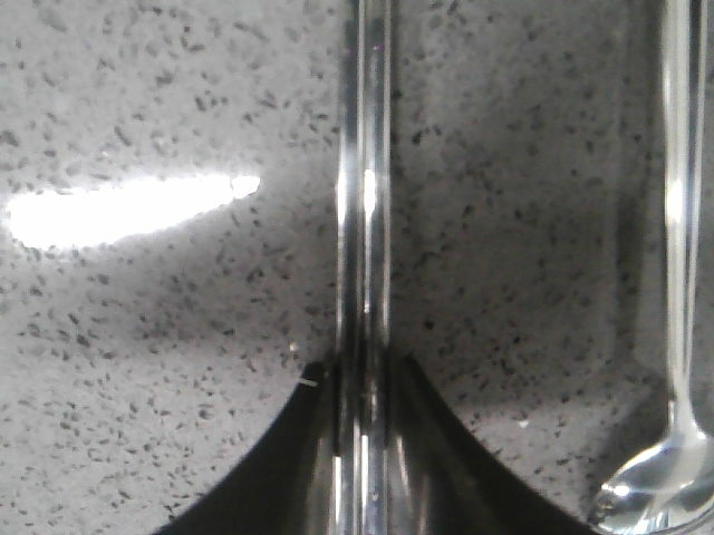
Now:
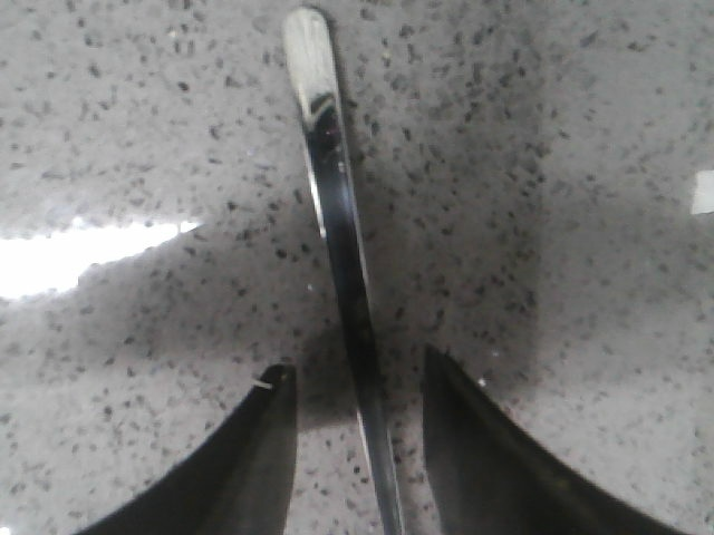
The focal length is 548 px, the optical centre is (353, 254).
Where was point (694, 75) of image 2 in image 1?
out of view
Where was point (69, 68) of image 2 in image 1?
out of view
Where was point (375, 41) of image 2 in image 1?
out of view
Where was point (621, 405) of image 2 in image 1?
out of view
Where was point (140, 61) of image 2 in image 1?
out of view
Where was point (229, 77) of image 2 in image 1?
out of view
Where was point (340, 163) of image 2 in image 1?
moved
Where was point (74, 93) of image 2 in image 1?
out of view
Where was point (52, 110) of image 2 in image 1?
out of view
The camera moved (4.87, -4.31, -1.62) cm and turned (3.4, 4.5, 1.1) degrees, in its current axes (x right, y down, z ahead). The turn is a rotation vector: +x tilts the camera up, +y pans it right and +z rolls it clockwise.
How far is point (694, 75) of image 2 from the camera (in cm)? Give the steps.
Same point in image 1: out of view, so can't triangulate
Estimated depth ≈ 12.1 cm
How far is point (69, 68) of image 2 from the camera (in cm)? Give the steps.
Same point in image 1: out of view, so can't triangulate
Estimated depth ≈ 10.5 cm
